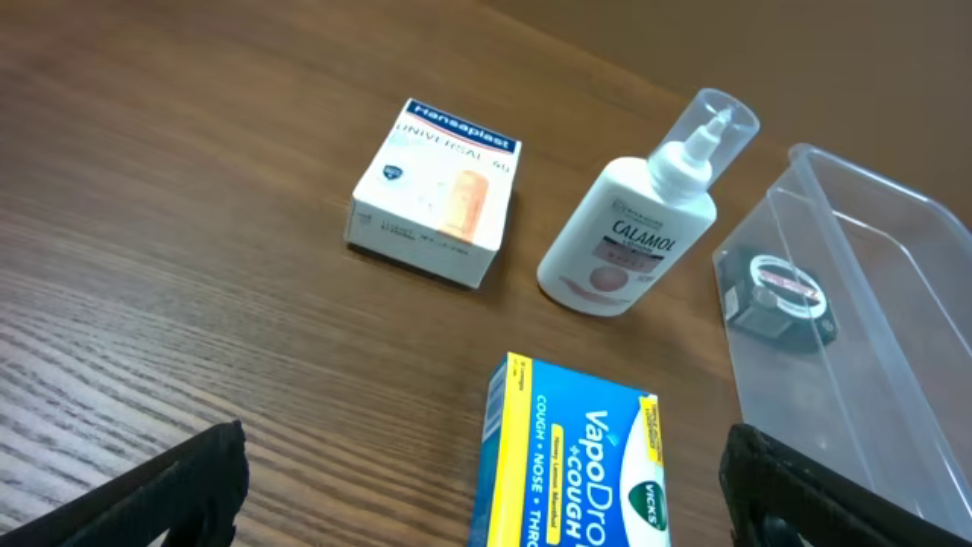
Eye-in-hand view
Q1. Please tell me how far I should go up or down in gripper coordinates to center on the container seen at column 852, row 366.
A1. Down 2.6 in.

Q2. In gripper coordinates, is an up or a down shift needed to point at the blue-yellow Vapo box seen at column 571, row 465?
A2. Down.

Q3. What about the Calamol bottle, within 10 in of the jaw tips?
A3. Yes.

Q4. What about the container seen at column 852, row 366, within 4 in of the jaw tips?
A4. No.

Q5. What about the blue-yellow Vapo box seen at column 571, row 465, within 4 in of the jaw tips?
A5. No.

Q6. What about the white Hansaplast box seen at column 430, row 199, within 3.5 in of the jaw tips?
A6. No.

